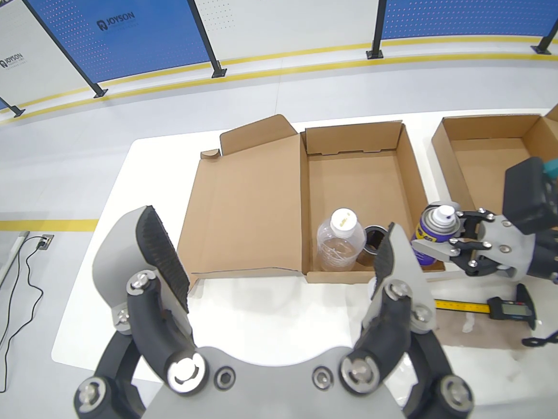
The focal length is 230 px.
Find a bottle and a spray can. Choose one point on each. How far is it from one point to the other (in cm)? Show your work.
Bottle: at (342, 237), depth ≈ 28.4 cm
Spray can: at (438, 225), depth ≈ 28.2 cm
Difference in the image plane ≈ 12.2 cm
Depth difference = 28.4 − 28.2 = 0.2 cm
Distance = √(difference in the image plane² + depth difference²) = √(12.2² + 0.2²) = 12.2 cm
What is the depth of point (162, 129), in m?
1.970
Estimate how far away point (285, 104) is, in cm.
188.8
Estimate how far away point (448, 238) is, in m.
0.285
